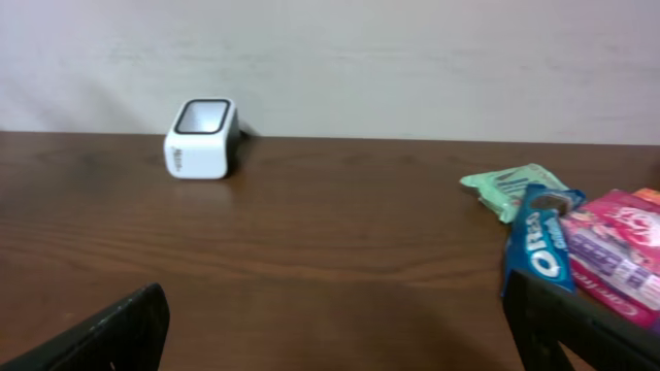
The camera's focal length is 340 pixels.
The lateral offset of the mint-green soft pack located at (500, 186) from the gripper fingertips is 8 in to the right.
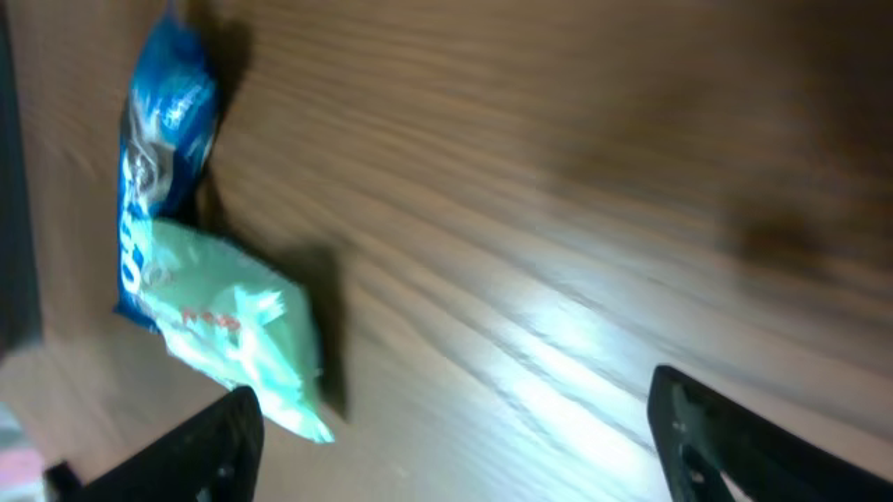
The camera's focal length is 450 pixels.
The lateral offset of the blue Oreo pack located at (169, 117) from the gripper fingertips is 5 in to the left.
